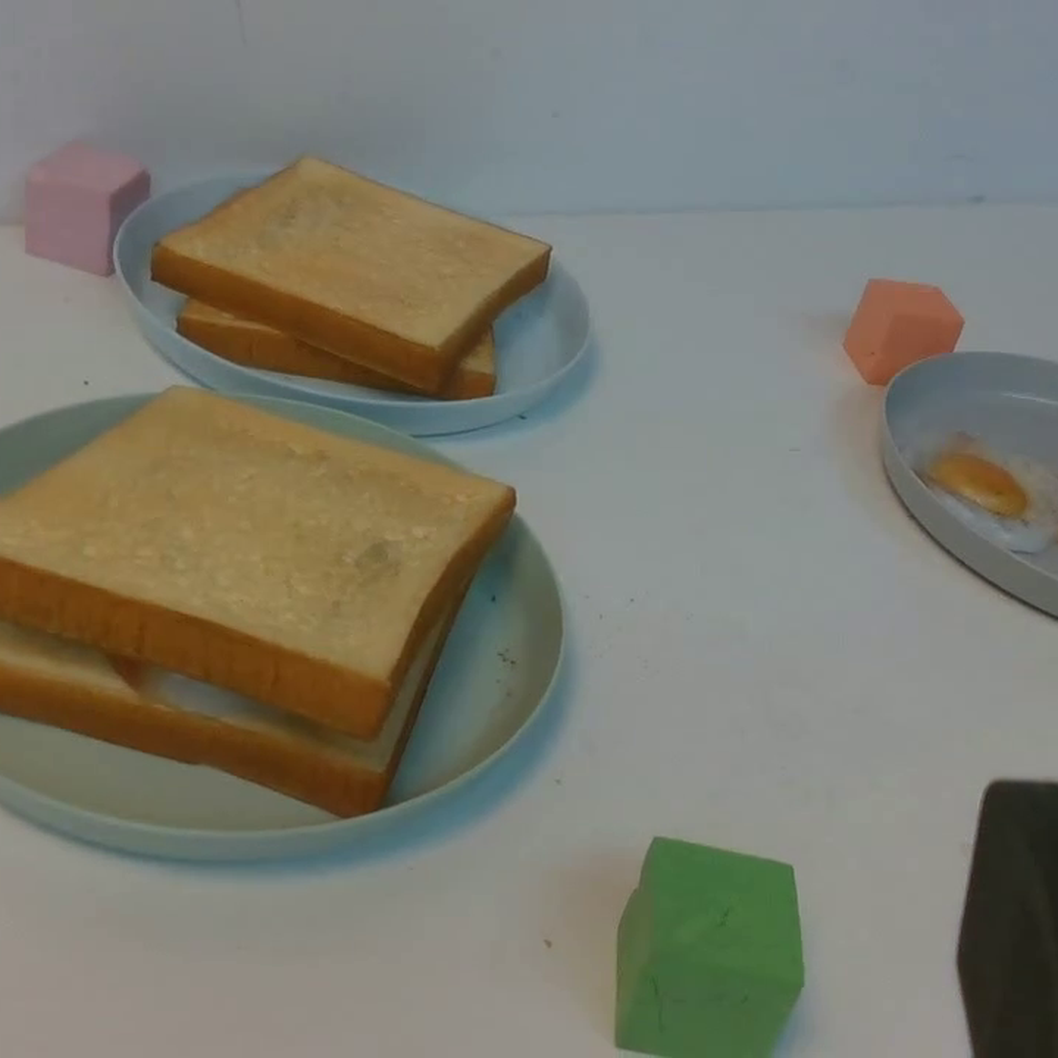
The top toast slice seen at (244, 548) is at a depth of 13 inches.
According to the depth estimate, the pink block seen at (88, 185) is 20 inches from the camera.
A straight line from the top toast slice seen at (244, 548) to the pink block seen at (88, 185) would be 9 inches long.
